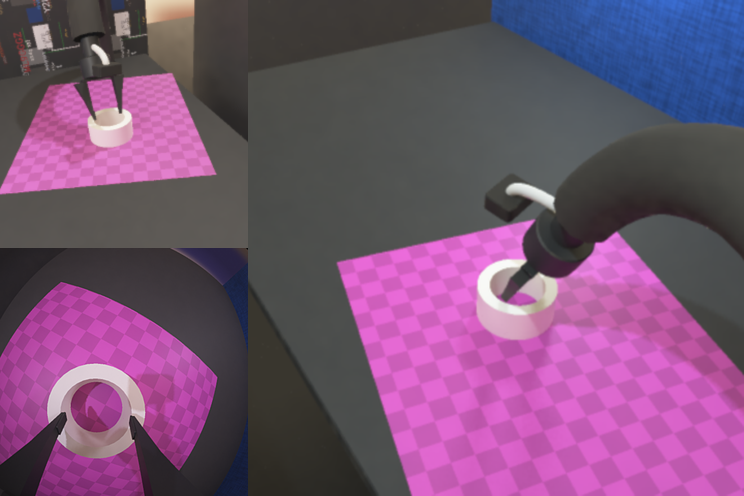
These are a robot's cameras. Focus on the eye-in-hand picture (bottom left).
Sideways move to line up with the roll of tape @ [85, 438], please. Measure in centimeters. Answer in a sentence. The left/right gap between the gripper fingers and the roll of tape @ [85, 438] measures 1.8 cm left.
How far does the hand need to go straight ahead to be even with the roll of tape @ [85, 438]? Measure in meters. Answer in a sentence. The fingertips would draw level with the roll of tape @ [85, 438] after a forward move of 0.005 m.
